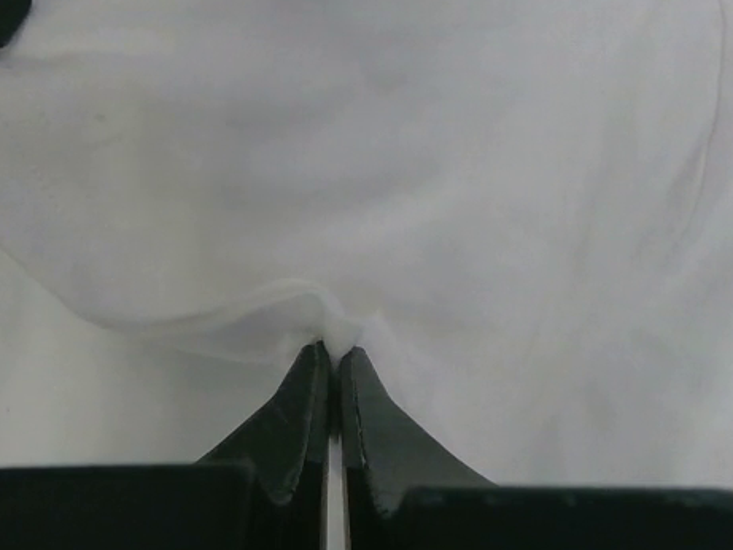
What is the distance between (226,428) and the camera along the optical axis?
7.29 inches

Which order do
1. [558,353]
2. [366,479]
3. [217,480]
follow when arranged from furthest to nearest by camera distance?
1. [558,353]
2. [366,479]
3. [217,480]

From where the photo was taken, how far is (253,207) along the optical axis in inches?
6.03

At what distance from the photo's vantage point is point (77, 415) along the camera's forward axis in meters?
0.19

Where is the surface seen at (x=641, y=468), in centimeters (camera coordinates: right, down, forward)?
(7.8, 5.5, 17.9)

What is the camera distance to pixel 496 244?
168 millimetres

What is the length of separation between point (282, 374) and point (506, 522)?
156mm

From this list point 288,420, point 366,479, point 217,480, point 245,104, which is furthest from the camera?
point 245,104

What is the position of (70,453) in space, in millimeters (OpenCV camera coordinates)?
(-91, 55, 187)

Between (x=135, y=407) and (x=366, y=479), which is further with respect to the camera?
(x=135, y=407)

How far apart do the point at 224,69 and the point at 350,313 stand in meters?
0.07

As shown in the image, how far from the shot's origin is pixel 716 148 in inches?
6.63

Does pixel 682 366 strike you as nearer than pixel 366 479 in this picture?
No

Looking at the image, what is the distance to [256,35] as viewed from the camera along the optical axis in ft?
0.51

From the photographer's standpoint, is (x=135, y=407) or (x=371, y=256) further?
(x=135, y=407)

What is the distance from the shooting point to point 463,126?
16.6 centimetres

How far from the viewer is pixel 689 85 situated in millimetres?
168

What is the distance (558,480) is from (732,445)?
4.8cm

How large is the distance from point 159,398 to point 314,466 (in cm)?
11.7

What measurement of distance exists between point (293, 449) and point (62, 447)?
0.13 m

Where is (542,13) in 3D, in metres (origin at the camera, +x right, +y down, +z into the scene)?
(0.046, -0.069, 0.167)

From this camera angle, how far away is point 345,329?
15.1cm

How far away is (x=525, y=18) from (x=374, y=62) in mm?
42
